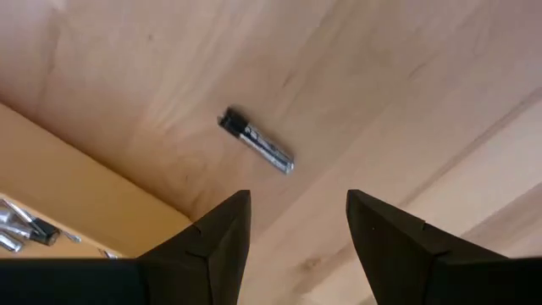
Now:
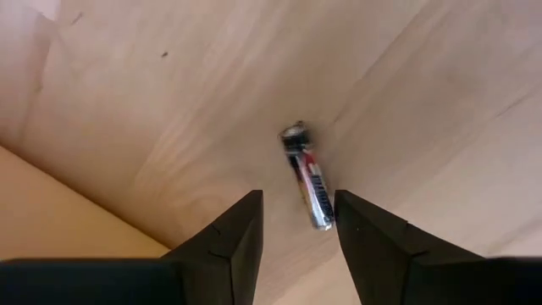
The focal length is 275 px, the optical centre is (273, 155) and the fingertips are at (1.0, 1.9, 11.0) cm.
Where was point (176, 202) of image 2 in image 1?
[165, 160]
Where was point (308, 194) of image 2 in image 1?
[265, 155]
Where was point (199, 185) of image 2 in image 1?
[183, 144]
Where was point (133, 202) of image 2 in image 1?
[130, 160]
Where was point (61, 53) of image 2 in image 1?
[69, 38]
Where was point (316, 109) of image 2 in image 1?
[270, 76]
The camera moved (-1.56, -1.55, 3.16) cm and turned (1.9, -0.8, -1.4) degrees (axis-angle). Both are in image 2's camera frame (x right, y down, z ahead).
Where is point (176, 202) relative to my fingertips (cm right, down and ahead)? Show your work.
Same point in image 1: (165, 160)
Lens distortion: small
Corrected for the turn = (165, 160) rotated by (-1.9, 0.8, 1.4) degrees = (169, 166)
Disparity in y = 166 - 202 = -36 px
Pixels from centre = 166 - 155 = 11 px
Depth = (focal length * move down - pixels from centre * move ahead) / disparity = (275 * (-1.55) - 11 * 3.16) / (-36) = (-426.25 - 34.76) / (-36) = -461.01 / (-36) = 12.8 cm
Right of the camera = (x - centre x) * depth / focal length = (176 - 273) * 12.8 / 275 = -4.5 cm
Down from the camera = (y - centre y) * depth / focal length = (202 - 155) * 12.8 / 275 = 2.2 cm
From the fingertips = (right, down, depth) - fingertips = (-4.5, 2.2, 12.8) - (1.0, 1.9, 11.0) = (-5.5, 0.3, 1.8) cm
Is that point where the fingertips would close? no
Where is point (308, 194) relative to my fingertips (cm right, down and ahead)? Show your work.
Same point in image 1: (265, 155)
Lens distortion: small
Corrected for the turn = (265, 155) rotated by (-1.9, 0.8, 1.4) degrees = (269, 164)
Disparity in x = 269 - 308 = -39 px
Pixels from centre = 269 - 273 = -4 px
Depth = (focal length * move right - pixels from centre * move ahead) / disparity = (275 * (-1.56) - (-4) * 3.16) / (-39) = (-429 - (-12.64)) / (-39) = -416.36 / (-39) = 10.7 cm
Right of the camera = (x - centre x) * depth / focal length = (308 - 273) * 10.7 / 275 = 1.4 cm
Down from the camera = (y - centre y) * depth / focal length = (194 - 155) * 10.7 / 275 = 1.5 cm
From the fingertips = (right, down, depth) - fingertips = (1.4, 1.5, 10.7) - (1.0, 1.9, 11.0) = (0.4, -0.4, -0.3) cm
Is that point where the fingertips would close? yes
